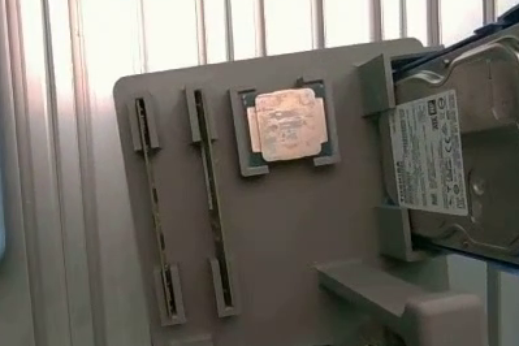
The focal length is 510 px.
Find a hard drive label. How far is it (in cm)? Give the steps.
Location: (424, 132)
Edge pixels: (421, 98), (433, 211)
Span in the image = √((433 − 421)² + (211 − 98)²) = 114 px
Real span ≈ 6.1 cm
Distance from the camera = focal length × real span / span in the image = 510 × 6.1 / 114 = 27.3 cm
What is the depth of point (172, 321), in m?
0.320
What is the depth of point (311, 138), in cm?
32.4
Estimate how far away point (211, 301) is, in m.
0.339
